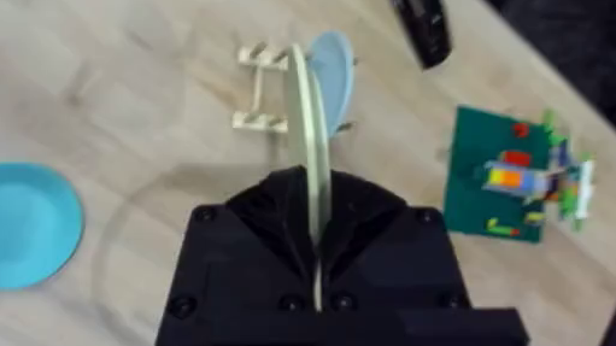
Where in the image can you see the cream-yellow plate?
(310, 146)

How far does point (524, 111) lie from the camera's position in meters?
0.60

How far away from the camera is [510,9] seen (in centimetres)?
167.4

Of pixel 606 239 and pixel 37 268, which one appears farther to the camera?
pixel 606 239

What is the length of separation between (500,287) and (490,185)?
174 mm

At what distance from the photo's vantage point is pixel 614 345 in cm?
74.3

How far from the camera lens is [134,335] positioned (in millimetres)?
447

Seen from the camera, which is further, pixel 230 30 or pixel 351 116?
pixel 351 116

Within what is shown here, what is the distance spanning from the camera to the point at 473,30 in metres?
0.57

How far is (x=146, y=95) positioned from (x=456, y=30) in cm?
38.9

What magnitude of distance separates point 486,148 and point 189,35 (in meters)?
0.39

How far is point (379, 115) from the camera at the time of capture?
52.8 cm

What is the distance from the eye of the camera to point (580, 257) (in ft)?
2.10

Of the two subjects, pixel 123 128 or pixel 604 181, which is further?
pixel 604 181

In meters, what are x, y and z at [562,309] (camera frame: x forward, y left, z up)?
(0.630, -0.360, -0.193)

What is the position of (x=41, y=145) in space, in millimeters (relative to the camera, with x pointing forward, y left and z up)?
(416, 250, 26)

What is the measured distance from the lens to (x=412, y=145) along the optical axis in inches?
21.43

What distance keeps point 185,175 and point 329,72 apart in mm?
182
